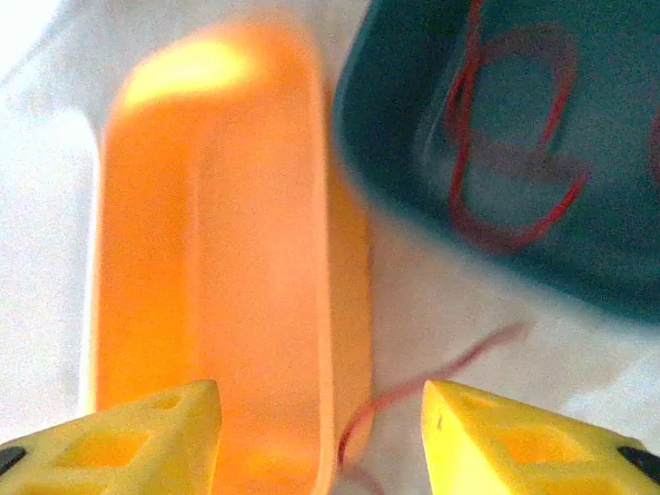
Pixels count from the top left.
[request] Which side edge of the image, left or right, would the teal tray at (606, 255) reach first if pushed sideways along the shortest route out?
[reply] right
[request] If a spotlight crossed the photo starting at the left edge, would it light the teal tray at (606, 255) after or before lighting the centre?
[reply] after
